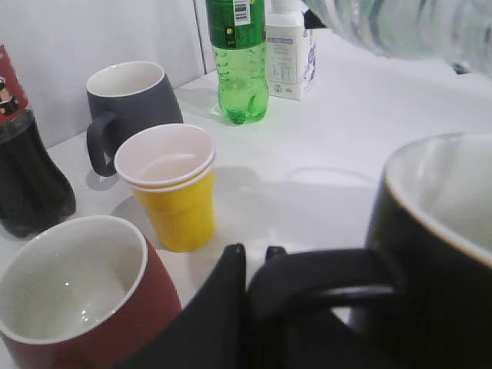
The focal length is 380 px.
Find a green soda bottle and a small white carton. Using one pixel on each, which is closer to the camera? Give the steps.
Green soda bottle: at (240, 58), depth ≈ 40.0 cm
Small white carton: at (291, 54), depth ≈ 45.6 cm
Compare the depths: 40.0 < 45.6
Closer: green soda bottle
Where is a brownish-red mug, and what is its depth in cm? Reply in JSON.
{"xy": [78, 300], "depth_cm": 24.6}
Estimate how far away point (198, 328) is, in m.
0.073
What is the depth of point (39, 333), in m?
0.208
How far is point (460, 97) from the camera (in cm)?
45.8
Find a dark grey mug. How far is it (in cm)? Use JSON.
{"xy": [127, 104], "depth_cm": 34.6}
